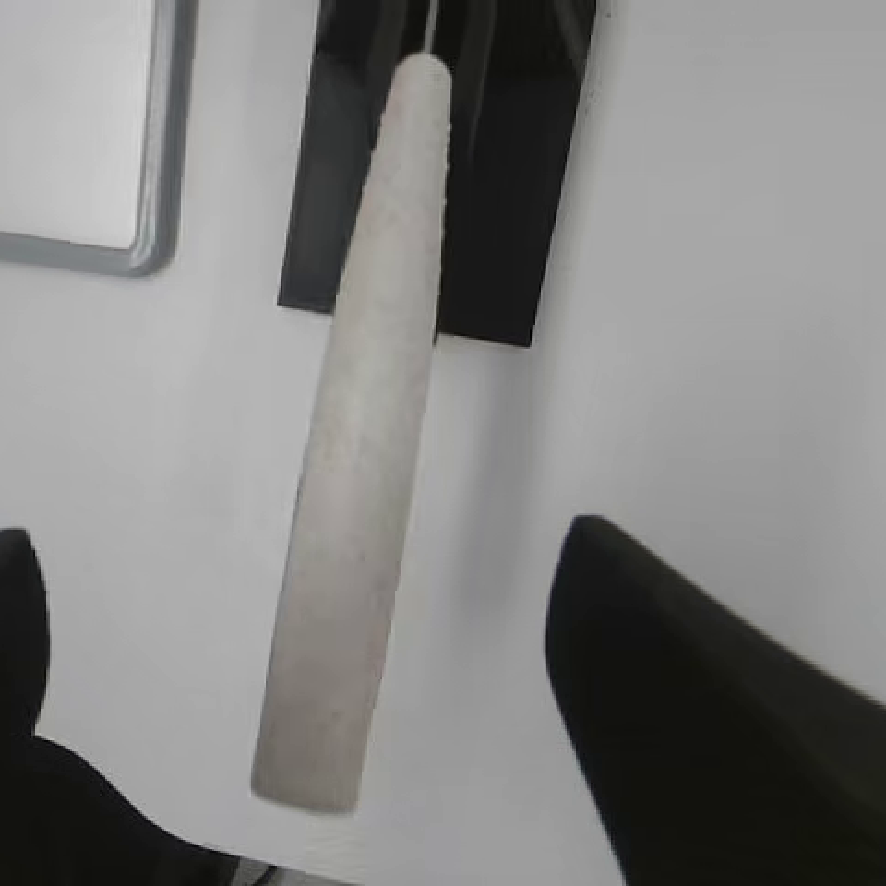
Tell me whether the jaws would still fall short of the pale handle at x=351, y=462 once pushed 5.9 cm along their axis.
No

